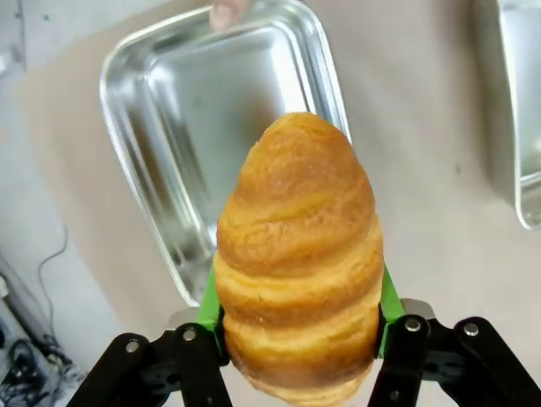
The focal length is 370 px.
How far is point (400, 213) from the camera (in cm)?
27.6
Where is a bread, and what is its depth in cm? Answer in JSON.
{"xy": [298, 260], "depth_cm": 9.8}
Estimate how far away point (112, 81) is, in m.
0.190
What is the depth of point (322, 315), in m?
0.100
